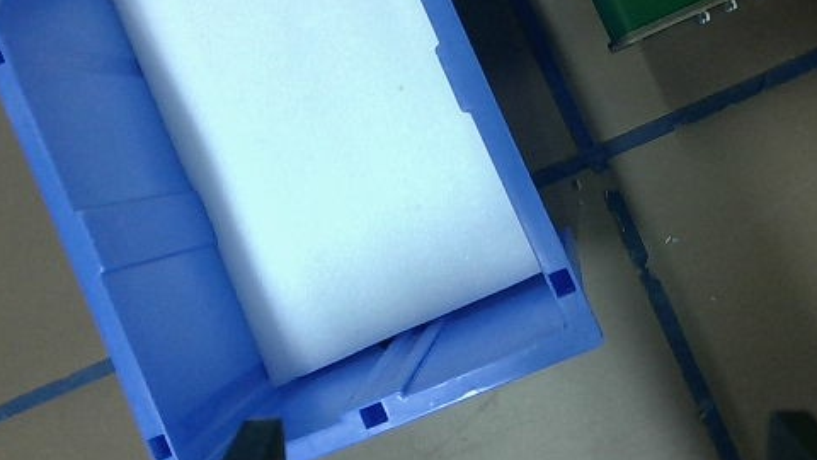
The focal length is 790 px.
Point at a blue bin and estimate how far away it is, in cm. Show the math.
Position in the image: (131, 218)
Endpoints: (57, 225), (469, 44)
Span in the image = sqrt((469 - 57)^2 + (225 - 44)^2) = 450 px
Physical span ≈ 19.9 cm
Depth = focal length * physical span / span in the image = 790 * 19.9 / 450 = 34.9 cm
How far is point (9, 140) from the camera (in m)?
0.501
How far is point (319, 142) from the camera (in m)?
0.445
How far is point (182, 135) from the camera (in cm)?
45.2
